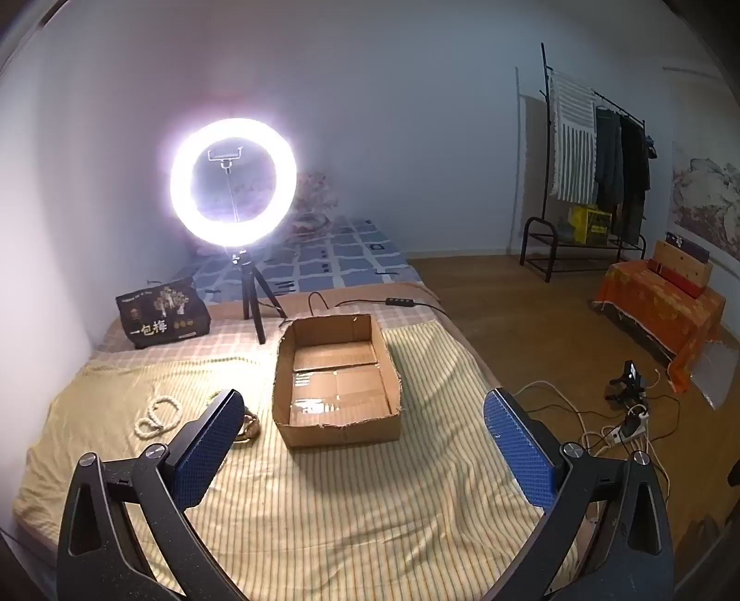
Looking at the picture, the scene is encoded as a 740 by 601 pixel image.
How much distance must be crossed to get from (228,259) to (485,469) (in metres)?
1.241

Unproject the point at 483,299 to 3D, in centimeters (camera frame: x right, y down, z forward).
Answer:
(64.2, -4.2, 144.2)

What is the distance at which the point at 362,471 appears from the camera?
330 mm

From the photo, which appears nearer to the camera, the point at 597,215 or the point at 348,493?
the point at 348,493

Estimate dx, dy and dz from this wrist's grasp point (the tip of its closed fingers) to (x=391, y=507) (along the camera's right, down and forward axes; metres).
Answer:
(0.032, 0.202, 0.150)

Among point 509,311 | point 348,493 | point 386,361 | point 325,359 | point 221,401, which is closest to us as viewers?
point 221,401

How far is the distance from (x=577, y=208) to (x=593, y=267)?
1.930ft

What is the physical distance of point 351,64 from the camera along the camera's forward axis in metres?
1.288

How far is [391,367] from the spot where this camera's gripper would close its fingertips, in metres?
0.306

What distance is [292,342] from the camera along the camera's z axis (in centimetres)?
54.2

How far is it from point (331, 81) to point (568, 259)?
223.9cm

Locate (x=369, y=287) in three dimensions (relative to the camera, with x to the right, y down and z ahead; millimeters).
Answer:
(16, -57, 822)

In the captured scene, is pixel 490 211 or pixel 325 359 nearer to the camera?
pixel 325 359

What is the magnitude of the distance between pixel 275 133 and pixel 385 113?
1.402 meters

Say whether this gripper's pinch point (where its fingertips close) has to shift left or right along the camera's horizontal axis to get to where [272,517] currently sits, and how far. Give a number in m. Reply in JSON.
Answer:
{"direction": "left", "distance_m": 0.113}

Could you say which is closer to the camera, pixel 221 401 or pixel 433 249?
pixel 221 401

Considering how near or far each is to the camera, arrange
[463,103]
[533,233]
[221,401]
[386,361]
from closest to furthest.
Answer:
[221,401], [386,361], [463,103], [533,233]

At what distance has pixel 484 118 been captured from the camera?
1.549 meters

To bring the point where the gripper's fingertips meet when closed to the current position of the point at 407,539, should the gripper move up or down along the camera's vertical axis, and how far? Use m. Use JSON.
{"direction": "down", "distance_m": 0.226}

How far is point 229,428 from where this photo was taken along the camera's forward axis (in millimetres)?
92

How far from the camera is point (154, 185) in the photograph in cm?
88.1

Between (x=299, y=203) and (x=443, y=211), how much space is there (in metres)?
1.088

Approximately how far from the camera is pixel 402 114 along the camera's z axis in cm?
150.3

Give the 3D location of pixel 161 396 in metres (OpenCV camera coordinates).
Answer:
(-0.389, 0.171, 0.427)

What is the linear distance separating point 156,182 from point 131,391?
0.944 m

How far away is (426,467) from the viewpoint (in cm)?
32.6

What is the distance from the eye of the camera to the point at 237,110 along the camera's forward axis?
131.2cm
